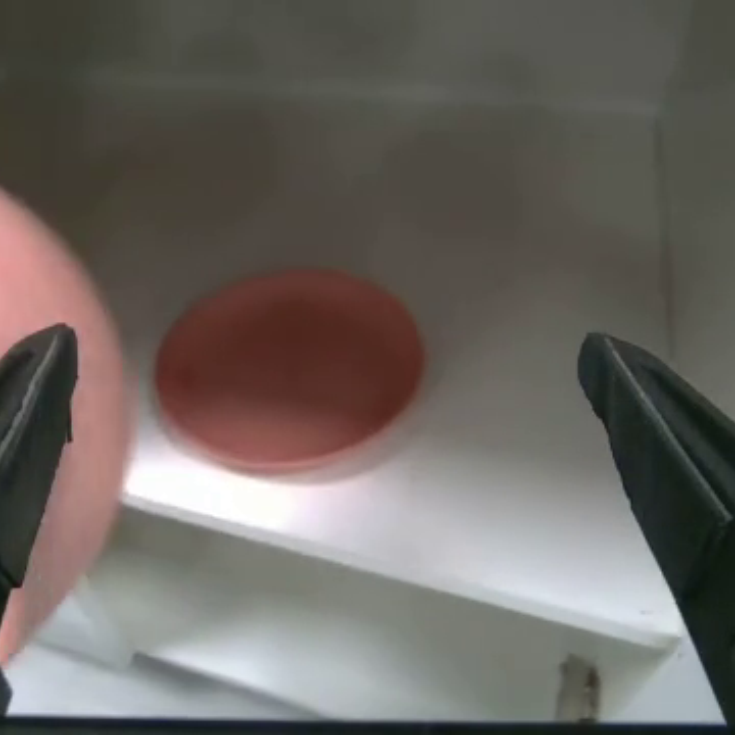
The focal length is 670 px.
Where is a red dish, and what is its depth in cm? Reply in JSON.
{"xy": [292, 356], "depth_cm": 44.3}
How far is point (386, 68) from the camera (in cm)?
66.2
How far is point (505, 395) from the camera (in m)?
0.431
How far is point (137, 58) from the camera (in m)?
0.737
